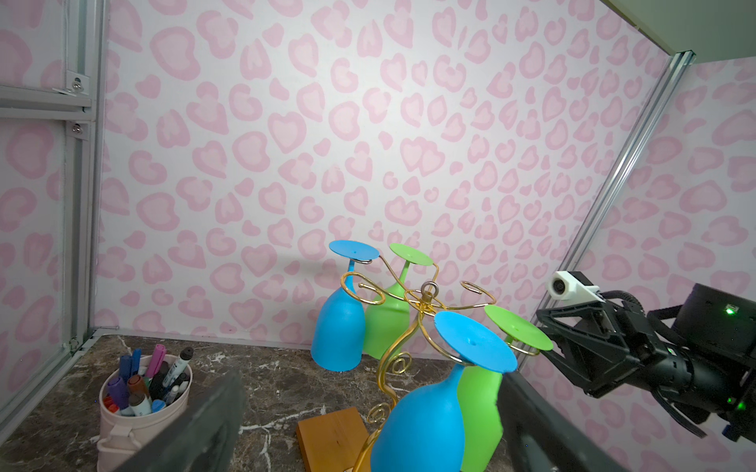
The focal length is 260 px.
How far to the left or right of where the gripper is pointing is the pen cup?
I'd say 28.0 cm left.
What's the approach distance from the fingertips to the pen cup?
11.3 cm or so.
